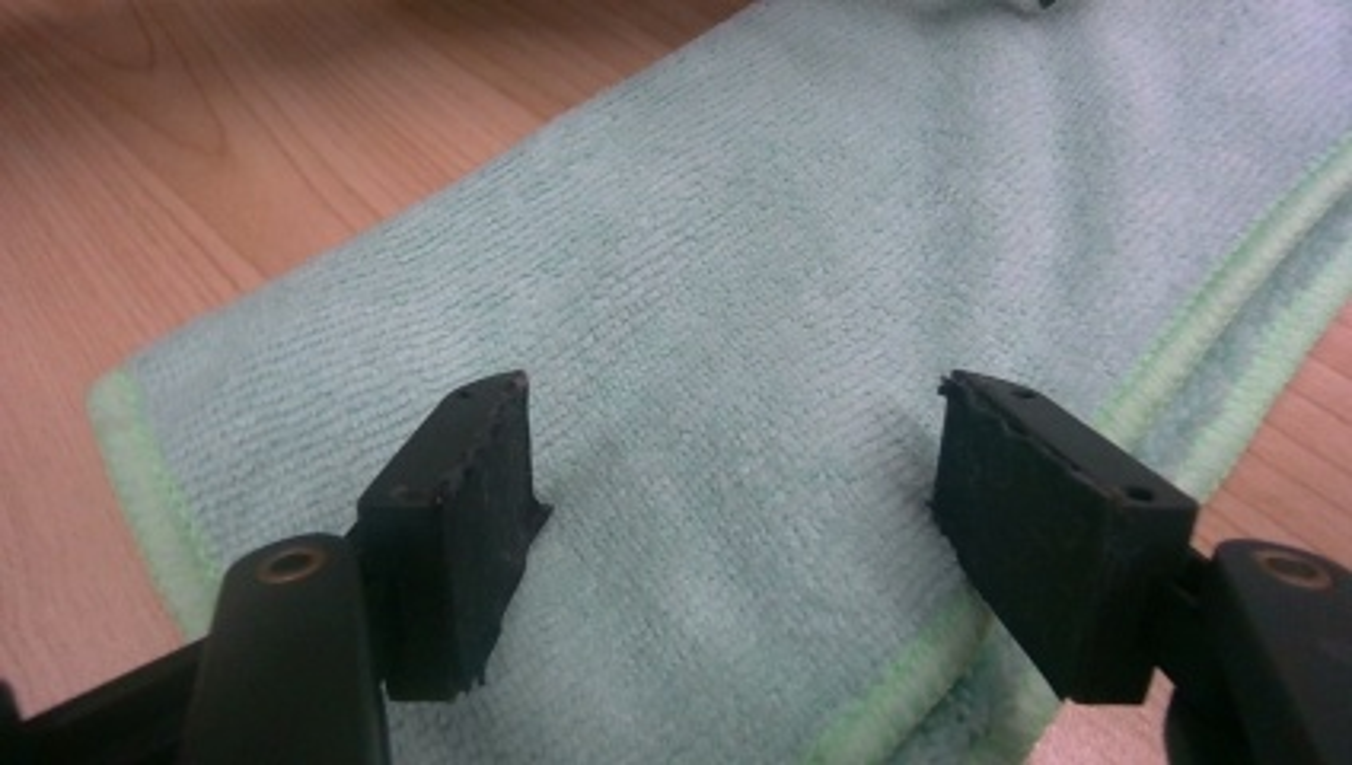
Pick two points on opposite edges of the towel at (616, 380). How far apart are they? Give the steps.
Real span ≈ 20.6 cm
Opposite edges: (103, 380), (1283, 380)
Apparent span = 1283 - 103 = 1180 px
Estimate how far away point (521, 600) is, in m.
0.088
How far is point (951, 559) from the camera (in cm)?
8.9
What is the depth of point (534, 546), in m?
0.091
